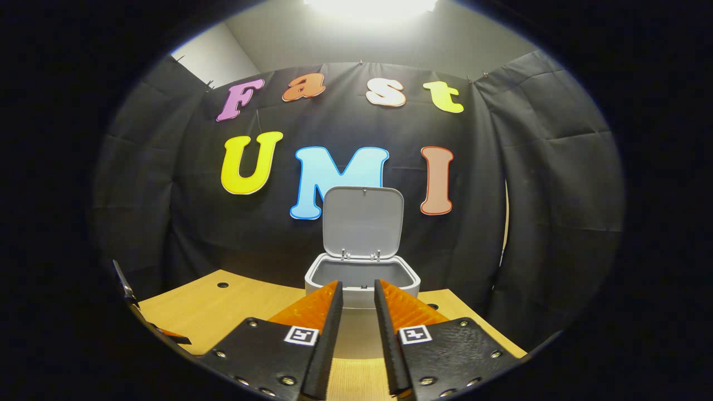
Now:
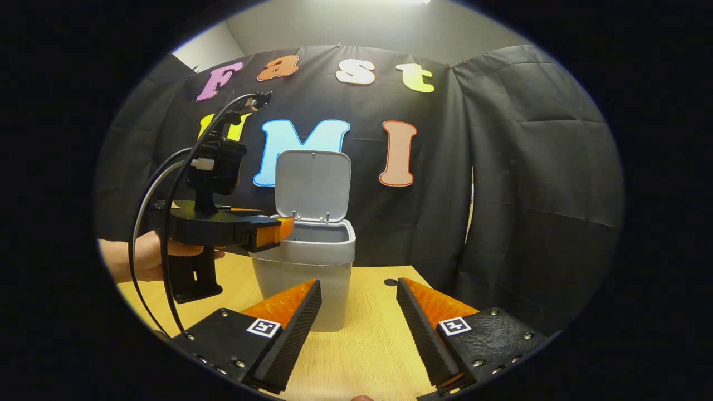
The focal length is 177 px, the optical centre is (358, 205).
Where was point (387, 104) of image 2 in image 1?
[422, 128]
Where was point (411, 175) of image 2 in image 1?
[450, 202]
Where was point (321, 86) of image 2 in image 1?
[352, 108]
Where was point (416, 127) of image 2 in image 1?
[453, 152]
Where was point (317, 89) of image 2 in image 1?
[348, 112]
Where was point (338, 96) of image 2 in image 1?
[371, 120]
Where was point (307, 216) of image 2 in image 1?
[357, 254]
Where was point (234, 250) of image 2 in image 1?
[267, 279]
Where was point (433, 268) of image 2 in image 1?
[469, 289]
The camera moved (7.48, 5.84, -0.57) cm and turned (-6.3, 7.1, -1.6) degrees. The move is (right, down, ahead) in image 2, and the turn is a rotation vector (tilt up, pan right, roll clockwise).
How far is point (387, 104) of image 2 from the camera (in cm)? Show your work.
Same point in image 1: (422, 128)
Lens distortion: too large to triangulate
Depth by eye ≈ 63.1 cm
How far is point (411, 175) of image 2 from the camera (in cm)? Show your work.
Same point in image 1: (450, 202)
Lens distortion: too large to triangulate
Depth by eye ≈ 68.3 cm
